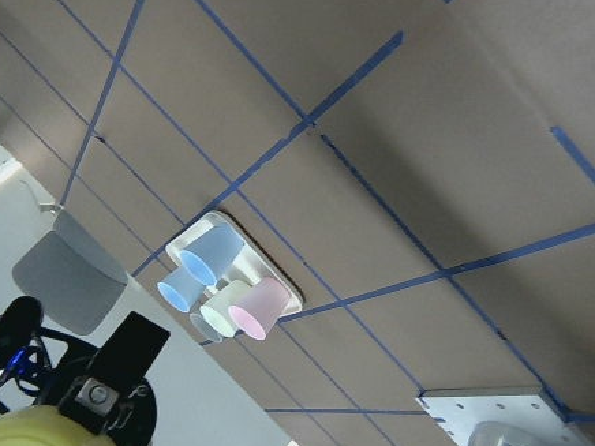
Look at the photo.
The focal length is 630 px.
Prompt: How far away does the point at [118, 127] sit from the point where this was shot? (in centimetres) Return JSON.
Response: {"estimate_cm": 102.9}

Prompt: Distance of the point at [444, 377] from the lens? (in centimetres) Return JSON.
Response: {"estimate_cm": 91.2}

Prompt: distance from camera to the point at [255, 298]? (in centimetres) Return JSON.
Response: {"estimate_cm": 100.4}

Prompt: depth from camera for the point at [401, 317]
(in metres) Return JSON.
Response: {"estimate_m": 0.875}

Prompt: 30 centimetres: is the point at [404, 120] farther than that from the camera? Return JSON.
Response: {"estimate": true}

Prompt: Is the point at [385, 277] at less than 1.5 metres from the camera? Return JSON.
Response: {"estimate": true}

